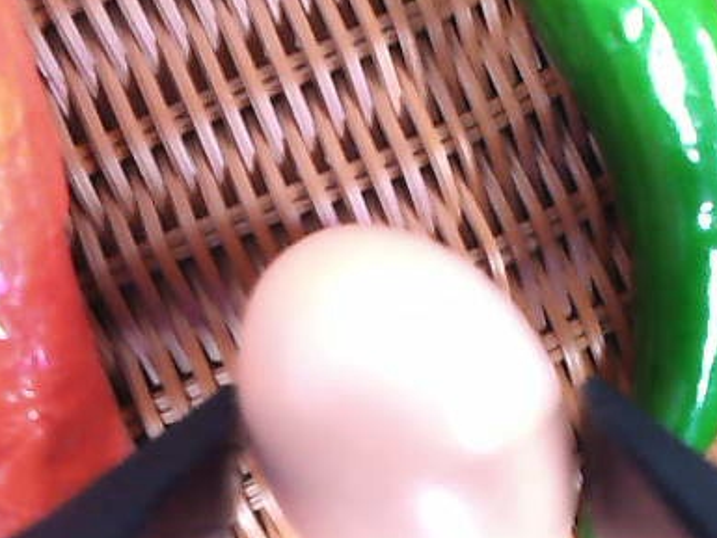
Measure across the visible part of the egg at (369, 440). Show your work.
True size: about 3.8 cm
Edges: (271, 490), (545, 353)
Size in the image = sqrt((545 - 271)^2 + (490 - 353)^2) = 306 px
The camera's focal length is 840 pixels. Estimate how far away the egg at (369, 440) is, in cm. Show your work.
Distance from the camera = focal length * true size / size in the image = 840 * 3.8 / 306 = 10.4 cm
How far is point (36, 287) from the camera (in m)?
0.11
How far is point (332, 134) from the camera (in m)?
0.14
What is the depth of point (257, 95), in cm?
14.1
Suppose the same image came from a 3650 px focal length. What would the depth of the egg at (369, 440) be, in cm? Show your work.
Distance from the camera = focal length * true size / size in the image = 3650 * 3.8 / 306 = 45.3 cm
